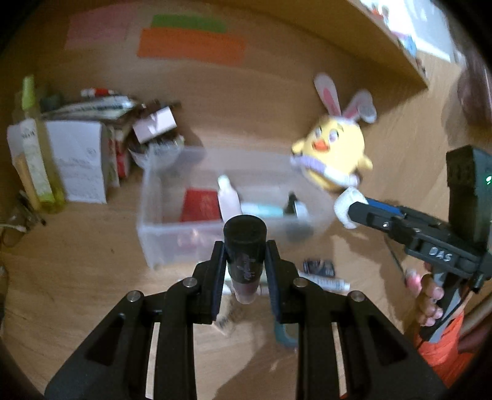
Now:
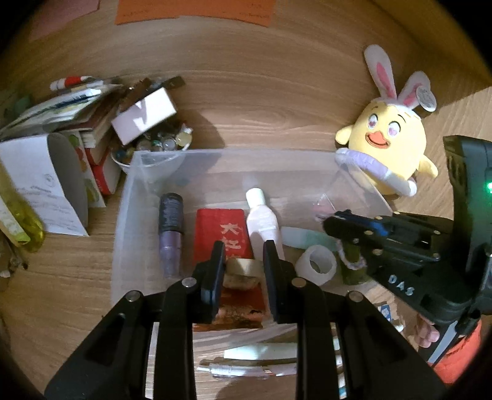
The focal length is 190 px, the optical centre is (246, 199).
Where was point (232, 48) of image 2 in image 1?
[215, 82]
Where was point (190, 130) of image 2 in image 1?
[183, 139]
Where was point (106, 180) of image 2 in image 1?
[124, 166]
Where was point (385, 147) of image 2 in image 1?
[326, 151]
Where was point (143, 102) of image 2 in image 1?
[155, 115]
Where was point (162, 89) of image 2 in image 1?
[168, 108]
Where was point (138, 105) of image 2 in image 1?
[152, 117]
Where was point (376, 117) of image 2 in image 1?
[320, 128]
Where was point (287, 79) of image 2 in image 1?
[253, 104]
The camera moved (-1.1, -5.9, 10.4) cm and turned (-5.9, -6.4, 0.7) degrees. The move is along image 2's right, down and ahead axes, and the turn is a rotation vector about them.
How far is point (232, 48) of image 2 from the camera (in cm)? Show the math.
In image 1: (215, 82)
Lens distortion: too large to triangulate
Depth ≈ 19.4 cm
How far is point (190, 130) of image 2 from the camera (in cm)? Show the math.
In image 1: (183, 139)
Lens distortion: too large to triangulate
Depth ≈ 21.9 cm
